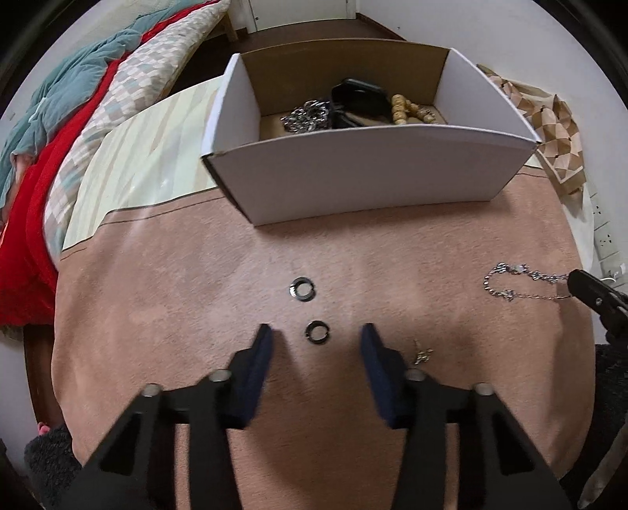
Work out whether the point at <273, 147> or the point at <435, 303> is the more distant one. Reply in plain English. The point at <435, 303>, I'd say.
Work out whether the point at <334, 255> or the point at <375, 177> is the more distant one. Reply in plain English. The point at <334, 255>, I'd say.
How far is the point at <358, 411> from where the picture was taken? A rough figure will do. Reply in plain English. Roughly 12 cm.
The point at <298, 453> to the point at <435, 303>, how far? A rough figure will do. Reply in plain English. 12 cm or so.
What depth does the camera see the point at <298, 453> at? A rough figure will do. Reply in plain English. It's roughly 11 cm from the lens.
Depth of the point at <402, 446> from the viewer? A rough figure will do. Reply in plain English. It's 11 cm away.
